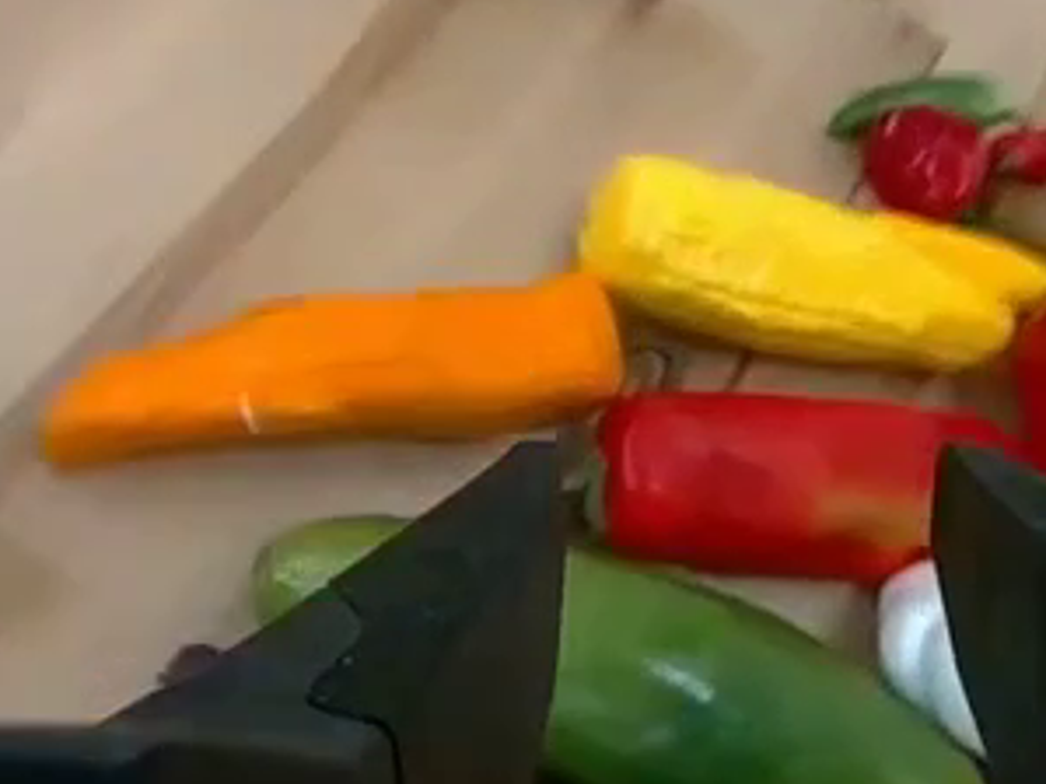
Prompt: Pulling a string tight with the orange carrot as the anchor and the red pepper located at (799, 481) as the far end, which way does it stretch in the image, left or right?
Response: right

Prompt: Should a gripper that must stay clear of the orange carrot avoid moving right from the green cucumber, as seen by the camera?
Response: no

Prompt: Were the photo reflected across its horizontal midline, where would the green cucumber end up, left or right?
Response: right

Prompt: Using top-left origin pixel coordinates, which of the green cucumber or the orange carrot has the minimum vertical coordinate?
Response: the orange carrot

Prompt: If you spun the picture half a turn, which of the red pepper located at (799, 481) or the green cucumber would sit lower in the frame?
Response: the red pepper

